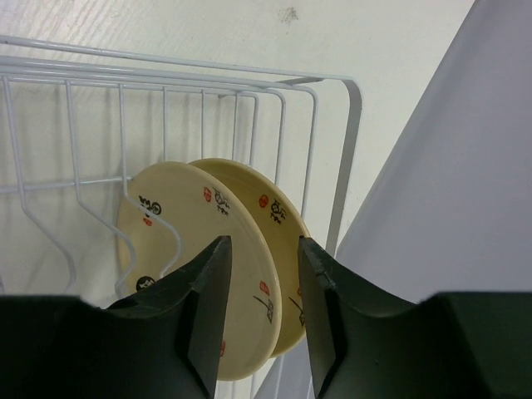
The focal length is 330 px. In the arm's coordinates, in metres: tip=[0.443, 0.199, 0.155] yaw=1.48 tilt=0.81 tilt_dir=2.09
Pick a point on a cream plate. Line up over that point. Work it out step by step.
Cream plate: pixel (178, 191)
Spot straight below the gripper: (177, 189)
Gap right in the image: about 0.001 m
Gap up in the image: about -0.002 m
Image right, in the arm's axes = (cos(yaw), sin(yaw)) = (cos(1.48), sin(1.48)) = (0.091, 0.996)
Image up, in the arm's axes = (-sin(yaw), cos(yaw)) = (-0.996, 0.091)
Move = gap right * image right + gap up * image up = 0.001 * (0.091, 0.996) + (-0.002) * (-0.996, 0.091) = (0.002, 0.001) m
Goal = tip + move = (0.443, 0.199) + (0.002, 0.001) = (0.445, 0.200) m
Distance to move = sqrt(0.002^2 + 0.001^2) = 0.002 m
Lined up before moving (within 0.02 m)? 0.002 < 0.02, so yes
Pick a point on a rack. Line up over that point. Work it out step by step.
Rack: pixel (60, 97)
Spot straight below the gripper: (177, 189)
Gap right in the image: about -0.043 m
Gap up in the image: about 0.056 m
Image right, in the arm's axes = (cos(yaw), sin(yaw)) = (cos(1.48), sin(1.48)) = (0.091, 0.996)
Image up, in the arm's axes = (-sin(yaw), cos(yaw)) = (-0.996, 0.091)
Move = gap right * image right + gap up * image up = -0.043 * (0.091, 0.996) + 0.056 * (-0.996, 0.091) = (-0.060, -0.038) m
Goal = tip + move = (0.443, 0.199) + (-0.060, -0.038) = (0.383, 0.161) m
Distance to move = sqrt((-0.060)^2 + (-0.038)^2) = 0.071 m
Lined up before moving (within 0.02 m)? 0.071 >= 0.02, so no
